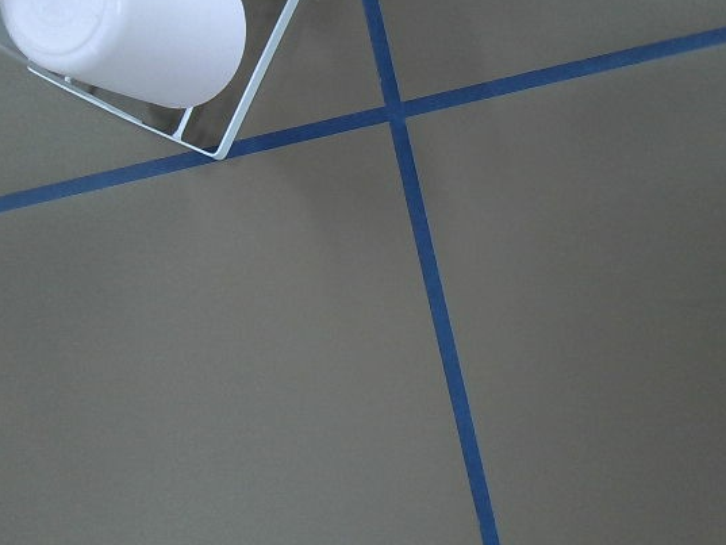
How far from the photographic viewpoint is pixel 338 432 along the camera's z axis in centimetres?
38.8

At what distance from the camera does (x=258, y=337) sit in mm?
391

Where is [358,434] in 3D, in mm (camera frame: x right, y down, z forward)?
(-2, 99, 387)

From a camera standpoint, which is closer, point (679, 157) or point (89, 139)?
point (679, 157)

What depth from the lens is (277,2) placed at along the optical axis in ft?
1.26

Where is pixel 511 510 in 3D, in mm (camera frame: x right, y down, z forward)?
(90, 143, 380)

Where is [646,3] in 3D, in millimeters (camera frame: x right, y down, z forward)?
(171, -162, 369)

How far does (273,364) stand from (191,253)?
8.6cm

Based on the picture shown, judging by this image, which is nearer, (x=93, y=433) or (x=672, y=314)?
(x=672, y=314)

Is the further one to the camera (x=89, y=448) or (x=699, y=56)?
(x=89, y=448)

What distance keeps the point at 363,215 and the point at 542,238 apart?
110 millimetres

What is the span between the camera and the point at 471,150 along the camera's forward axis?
379 millimetres

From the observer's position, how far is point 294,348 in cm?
38.9

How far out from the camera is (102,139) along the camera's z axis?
15.66 inches

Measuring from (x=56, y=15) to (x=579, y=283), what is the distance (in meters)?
0.30

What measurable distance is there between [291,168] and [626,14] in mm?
223

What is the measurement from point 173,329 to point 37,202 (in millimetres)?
119

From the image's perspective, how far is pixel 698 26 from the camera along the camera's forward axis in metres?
0.37

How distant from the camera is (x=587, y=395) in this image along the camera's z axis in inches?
14.76

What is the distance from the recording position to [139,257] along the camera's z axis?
1.302ft

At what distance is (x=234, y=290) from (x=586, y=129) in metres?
0.23
